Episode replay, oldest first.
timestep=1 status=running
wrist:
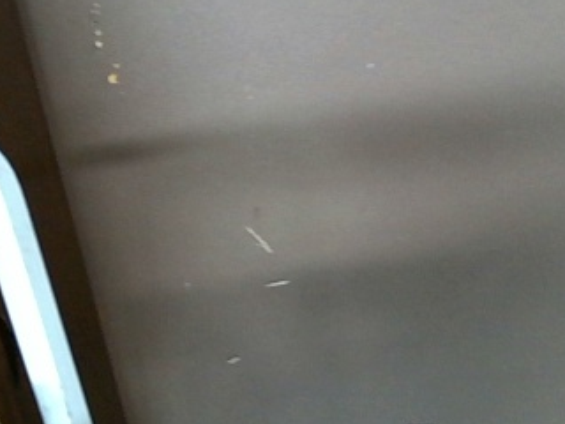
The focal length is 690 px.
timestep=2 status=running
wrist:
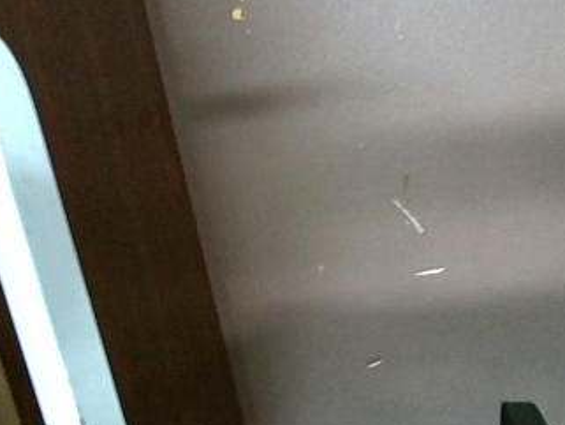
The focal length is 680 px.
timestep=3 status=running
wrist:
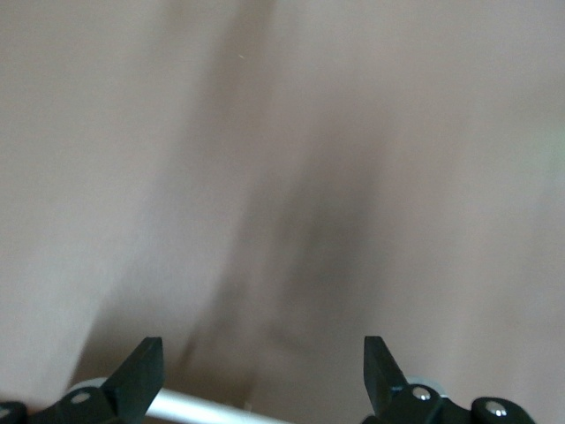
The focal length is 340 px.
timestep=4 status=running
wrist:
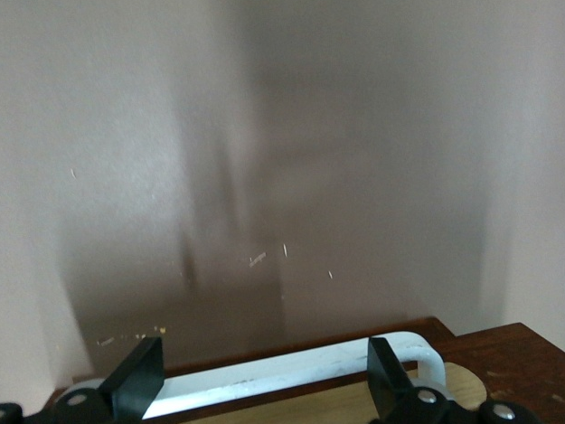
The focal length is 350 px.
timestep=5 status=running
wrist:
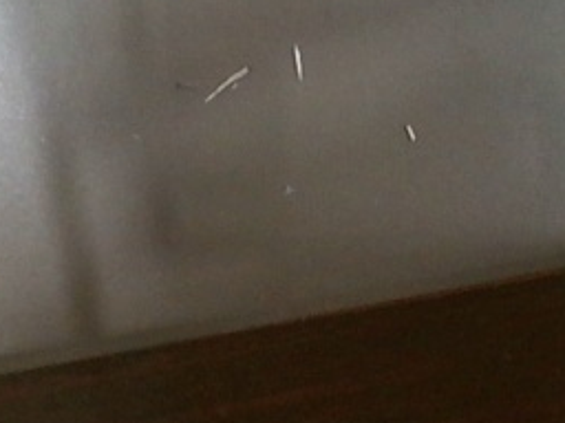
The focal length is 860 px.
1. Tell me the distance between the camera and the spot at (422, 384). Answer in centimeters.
26.0 centimeters or so.
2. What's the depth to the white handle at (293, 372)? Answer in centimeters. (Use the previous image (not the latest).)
15.1 centimeters, roughly.
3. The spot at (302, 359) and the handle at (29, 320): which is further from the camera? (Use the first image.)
The spot at (302, 359), by depth.
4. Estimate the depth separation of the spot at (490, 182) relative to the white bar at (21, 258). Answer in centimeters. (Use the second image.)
12.5 centimeters behind.
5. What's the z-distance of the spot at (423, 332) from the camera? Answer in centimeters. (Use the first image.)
Maybe 33.9 centimeters.
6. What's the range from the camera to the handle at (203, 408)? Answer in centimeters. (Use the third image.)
Approximately 33.8 centimeters.
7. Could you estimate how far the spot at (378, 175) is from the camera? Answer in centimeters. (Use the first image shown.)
It's about 31.6 centimeters away.
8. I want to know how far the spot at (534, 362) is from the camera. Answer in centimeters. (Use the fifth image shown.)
I'd estimate 26.7 centimeters.
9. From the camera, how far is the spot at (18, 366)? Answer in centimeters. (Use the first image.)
Estimated at 21.2 centimeters.
